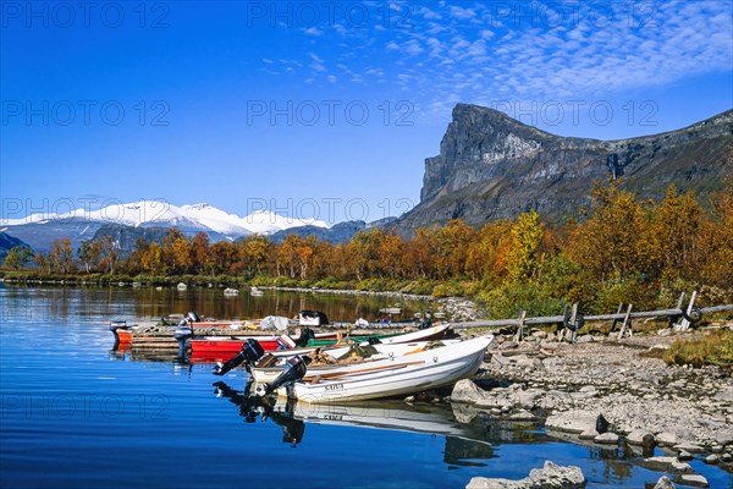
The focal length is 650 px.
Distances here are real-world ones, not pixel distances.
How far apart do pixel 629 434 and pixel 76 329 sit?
44210 mm

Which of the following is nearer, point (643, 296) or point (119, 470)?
point (119, 470)

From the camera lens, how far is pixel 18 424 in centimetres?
1942

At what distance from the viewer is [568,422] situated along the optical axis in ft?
62.6

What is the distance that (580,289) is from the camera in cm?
4412

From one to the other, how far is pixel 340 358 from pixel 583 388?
955 cm

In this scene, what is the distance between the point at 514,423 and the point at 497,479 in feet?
22.7

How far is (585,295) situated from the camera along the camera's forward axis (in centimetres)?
4438

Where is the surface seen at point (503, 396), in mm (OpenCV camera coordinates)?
(4982, 5513, 23453)

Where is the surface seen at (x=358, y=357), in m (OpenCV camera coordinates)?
(-0.32, 4.54, 26.02)

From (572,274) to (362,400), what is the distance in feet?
84.7

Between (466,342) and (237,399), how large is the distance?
366 inches

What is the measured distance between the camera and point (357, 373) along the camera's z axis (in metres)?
23.8

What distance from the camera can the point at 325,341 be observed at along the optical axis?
125 feet

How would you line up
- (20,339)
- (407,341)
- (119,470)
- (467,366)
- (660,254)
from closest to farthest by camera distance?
(119,470) → (467,366) → (407,341) → (20,339) → (660,254)

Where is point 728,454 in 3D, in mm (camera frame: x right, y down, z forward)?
(8909, 5153, 15914)

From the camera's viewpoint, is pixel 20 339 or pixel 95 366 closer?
pixel 95 366

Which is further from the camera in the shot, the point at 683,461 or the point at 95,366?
the point at 95,366

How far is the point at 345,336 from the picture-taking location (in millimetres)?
40594

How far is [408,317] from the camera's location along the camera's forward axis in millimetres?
68938

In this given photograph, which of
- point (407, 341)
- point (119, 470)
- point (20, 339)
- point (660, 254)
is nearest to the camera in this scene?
point (119, 470)

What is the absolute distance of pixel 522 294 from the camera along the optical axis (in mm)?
46156

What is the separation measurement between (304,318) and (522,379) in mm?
22303
